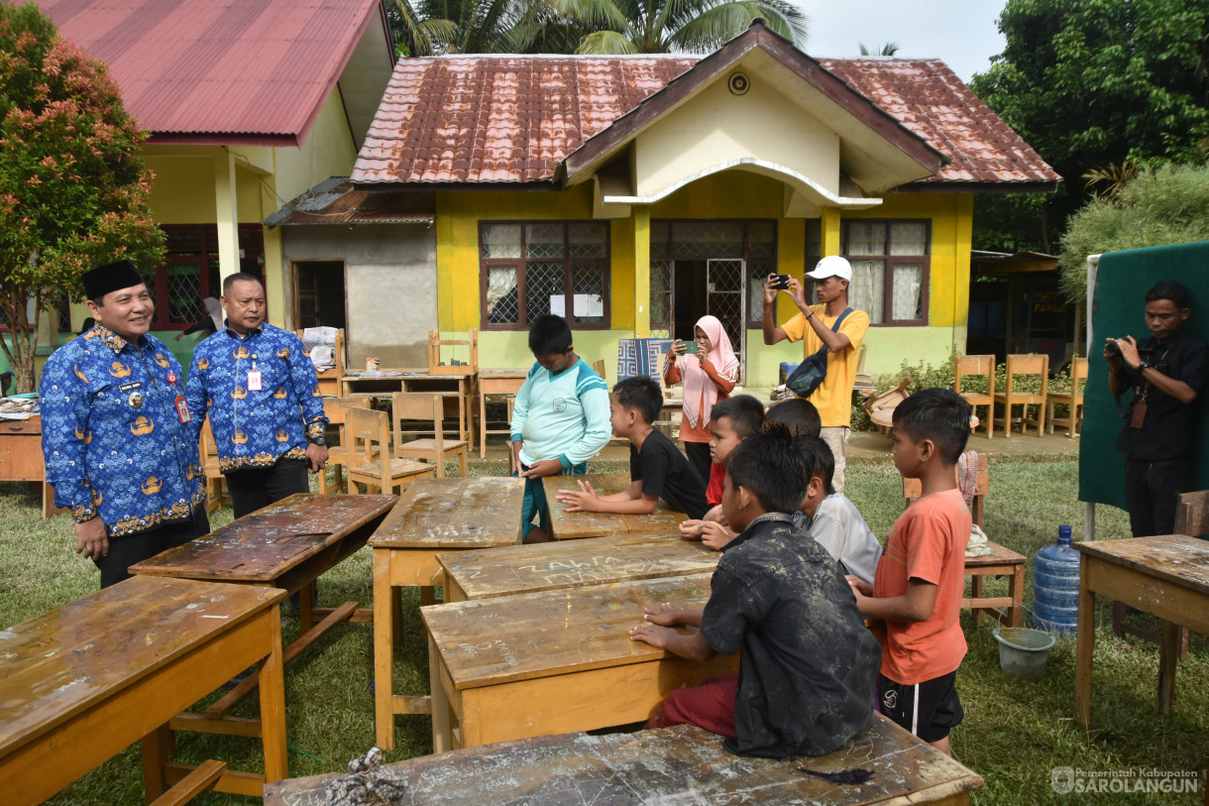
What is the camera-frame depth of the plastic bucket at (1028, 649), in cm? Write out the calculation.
Opposite edges: (995, 638), (1055, 638)
Physical size across the view ≈ 28.6 cm
Size in pixels = 1055 - 995 = 60 px
Focal length ≈ 740 px
Distance = focal length * physical size / size in pixels = 740 * 28.6 / 60 = 352.7 cm
